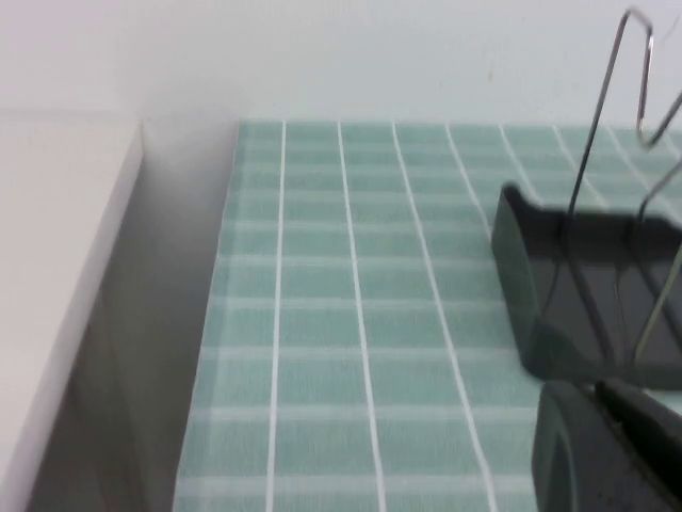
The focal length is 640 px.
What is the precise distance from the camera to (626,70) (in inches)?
21.38

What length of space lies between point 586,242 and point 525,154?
0.361ft

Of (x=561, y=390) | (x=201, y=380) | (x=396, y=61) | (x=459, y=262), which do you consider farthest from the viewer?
(x=396, y=61)

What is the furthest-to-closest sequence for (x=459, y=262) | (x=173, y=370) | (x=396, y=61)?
(x=173, y=370)
(x=396, y=61)
(x=459, y=262)

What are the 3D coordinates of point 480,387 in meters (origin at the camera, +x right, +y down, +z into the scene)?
(0.072, 0.062, 0.326)

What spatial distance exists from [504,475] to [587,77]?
384 mm

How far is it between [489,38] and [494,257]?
0.204 meters

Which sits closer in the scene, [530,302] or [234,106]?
[530,302]

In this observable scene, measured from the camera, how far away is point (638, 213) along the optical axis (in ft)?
1.510

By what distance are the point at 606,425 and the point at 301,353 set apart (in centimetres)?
25.1

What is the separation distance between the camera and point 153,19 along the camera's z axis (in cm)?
48.5

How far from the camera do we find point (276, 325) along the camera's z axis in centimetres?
35.0

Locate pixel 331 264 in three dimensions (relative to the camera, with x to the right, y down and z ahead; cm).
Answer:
(-0.3, 0.0, 39.7)

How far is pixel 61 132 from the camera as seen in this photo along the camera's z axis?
1.676 feet

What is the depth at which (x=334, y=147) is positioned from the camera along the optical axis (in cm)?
51.6

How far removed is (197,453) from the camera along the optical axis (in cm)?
28.4

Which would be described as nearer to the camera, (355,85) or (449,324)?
(449,324)

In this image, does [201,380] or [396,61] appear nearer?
[201,380]

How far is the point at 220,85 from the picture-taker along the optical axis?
520mm

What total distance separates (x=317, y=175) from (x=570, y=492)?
41.0 cm

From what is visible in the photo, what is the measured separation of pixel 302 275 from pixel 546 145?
0.272 metres

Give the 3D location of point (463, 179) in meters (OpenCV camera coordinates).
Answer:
(0.096, -0.064, 0.488)

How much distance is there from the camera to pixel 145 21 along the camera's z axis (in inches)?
19.13
